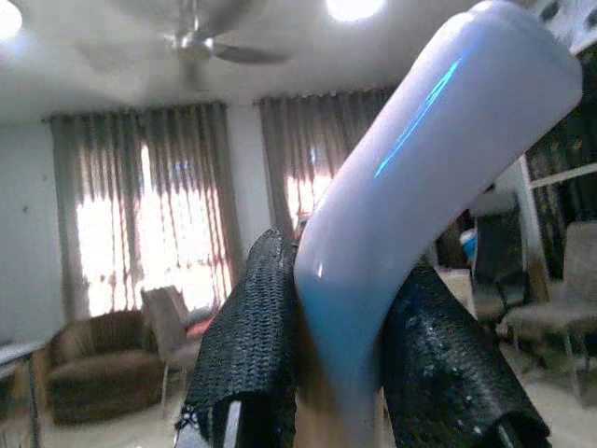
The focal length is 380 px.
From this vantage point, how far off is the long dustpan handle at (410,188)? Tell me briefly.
Roughly 66 millimetres.
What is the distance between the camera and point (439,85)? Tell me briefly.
Close to 65 millimetres.
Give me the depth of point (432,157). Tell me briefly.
Point (432,157) sits about 65 millimetres away.
